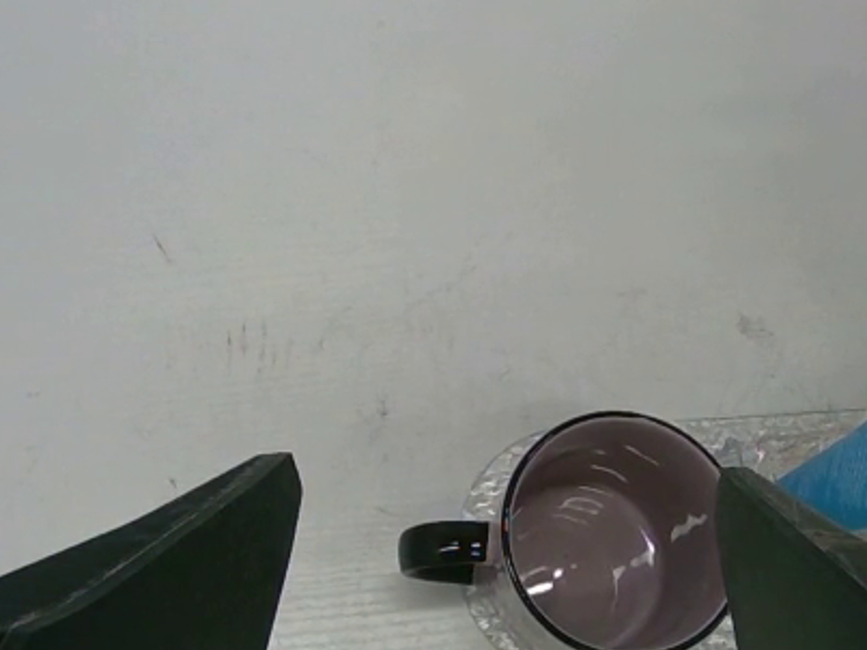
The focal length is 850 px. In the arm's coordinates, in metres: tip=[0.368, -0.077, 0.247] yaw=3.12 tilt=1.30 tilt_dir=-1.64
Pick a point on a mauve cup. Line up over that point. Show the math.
Mauve cup: at (601, 552)
Going straight down, the gripper lands at: (431, 638)
Gap right in the picture ≈ 0.071 m
Gap up in the picture ≈ 0.038 m
Picture right, in the arm's axes = (cos(yaw), sin(yaw)) = (cos(3.12), sin(3.12)) = (-1.000, 0.022)
Picture up, in the arm's axes = (-sin(yaw), cos(yaw)) = (-0.022, -1.000)
Move = gap right × picture right + gap up × picture up = 0.071 × (-1.000, 0.022) + 0.038 × (-0.022, -1.000) = (-0.072, -0.036) m
Goal = tip + move = (0.368, -0.077) + (-0.072, -0.036) = (0.296, -0.113) m
Length of the move = √((-0.072)² + (-0.036)²) = 0.080 m
Already lined up (within 0.02 m)? 0.080 ≥ 0.02, so no
